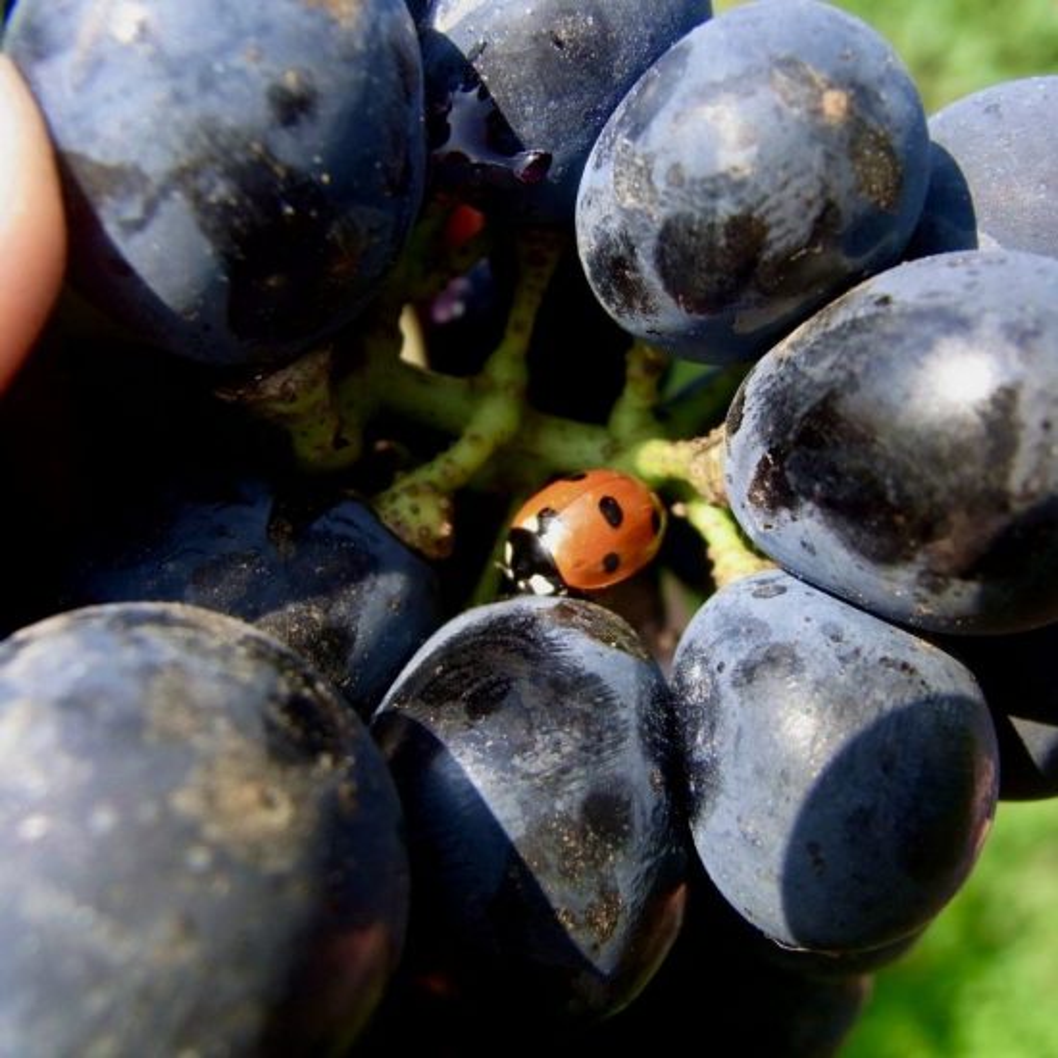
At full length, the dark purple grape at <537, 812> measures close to 18 mm.
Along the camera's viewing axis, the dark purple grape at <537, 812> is 78 mm out.
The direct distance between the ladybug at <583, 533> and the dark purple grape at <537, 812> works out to 16 mm.
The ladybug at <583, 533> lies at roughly 89 mm from the camera.
